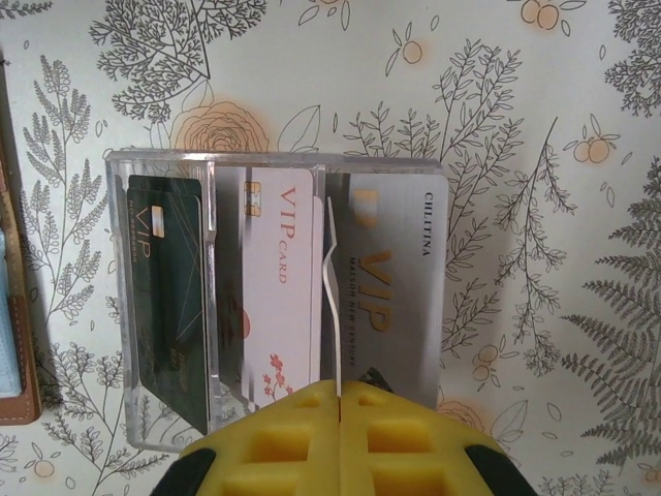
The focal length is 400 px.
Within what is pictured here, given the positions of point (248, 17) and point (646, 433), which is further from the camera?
point (646, 433)

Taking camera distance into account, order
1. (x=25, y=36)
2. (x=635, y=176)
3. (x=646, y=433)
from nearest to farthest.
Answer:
(x=25, y=36)
(x=635, y=176)
(x=646, y=433)

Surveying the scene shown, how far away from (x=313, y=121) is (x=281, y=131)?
1.4cm

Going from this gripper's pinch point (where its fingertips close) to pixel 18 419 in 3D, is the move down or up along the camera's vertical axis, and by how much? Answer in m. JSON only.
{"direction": "down", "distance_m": 0.039}

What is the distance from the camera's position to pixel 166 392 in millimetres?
158

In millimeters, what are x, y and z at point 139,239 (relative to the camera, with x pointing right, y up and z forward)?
(-75, 3, 156)

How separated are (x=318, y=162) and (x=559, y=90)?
12.2 cm

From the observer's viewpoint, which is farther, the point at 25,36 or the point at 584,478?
the point at 584,478

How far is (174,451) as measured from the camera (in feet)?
0.632

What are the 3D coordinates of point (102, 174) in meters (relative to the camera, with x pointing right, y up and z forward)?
(-0.096, 0.031, 0.167)

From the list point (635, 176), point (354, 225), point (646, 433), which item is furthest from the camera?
point (646, 433)

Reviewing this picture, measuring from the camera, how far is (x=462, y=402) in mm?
198

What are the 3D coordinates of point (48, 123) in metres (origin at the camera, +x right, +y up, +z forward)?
(-0.116, 0.050, 0.161)

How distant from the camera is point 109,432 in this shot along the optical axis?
0.189 m

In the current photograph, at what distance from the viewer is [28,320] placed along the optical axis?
0.174m

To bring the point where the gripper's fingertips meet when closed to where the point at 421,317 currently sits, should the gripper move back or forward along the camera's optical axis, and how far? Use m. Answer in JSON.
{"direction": "forward", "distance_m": 0.027}

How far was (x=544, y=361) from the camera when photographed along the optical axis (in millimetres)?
197

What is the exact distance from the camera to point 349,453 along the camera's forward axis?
0.062 m

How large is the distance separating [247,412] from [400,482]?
11.2 cm

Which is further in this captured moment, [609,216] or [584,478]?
[584,478]

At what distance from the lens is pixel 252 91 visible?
0.164 meters

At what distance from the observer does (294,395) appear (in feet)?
0.271

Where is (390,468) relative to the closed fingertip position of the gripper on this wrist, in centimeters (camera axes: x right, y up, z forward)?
(0.7, 0.4, -3.5)

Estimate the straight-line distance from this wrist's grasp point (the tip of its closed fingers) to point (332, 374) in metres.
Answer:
0.039

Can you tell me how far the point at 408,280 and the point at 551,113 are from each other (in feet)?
0.370

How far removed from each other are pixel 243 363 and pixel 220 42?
0.411 ft

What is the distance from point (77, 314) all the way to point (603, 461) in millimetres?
271
